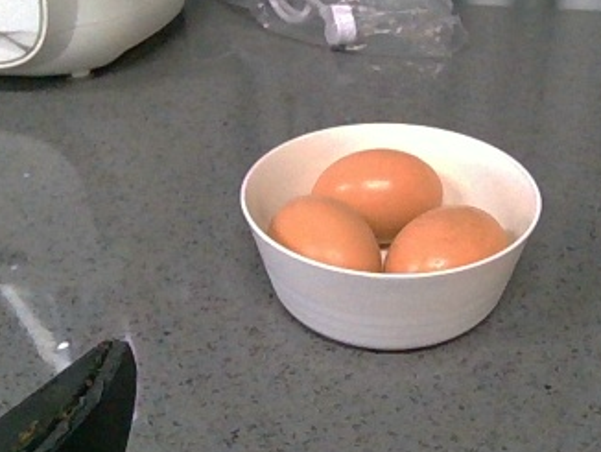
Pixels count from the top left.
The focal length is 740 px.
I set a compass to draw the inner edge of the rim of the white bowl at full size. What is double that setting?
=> Around 11.0cm
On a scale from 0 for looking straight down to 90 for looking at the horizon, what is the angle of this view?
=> Around 57 degrees
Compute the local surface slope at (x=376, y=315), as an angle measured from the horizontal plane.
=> Around 76 degrees
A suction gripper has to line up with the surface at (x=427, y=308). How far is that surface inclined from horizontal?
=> Around 75 degrees
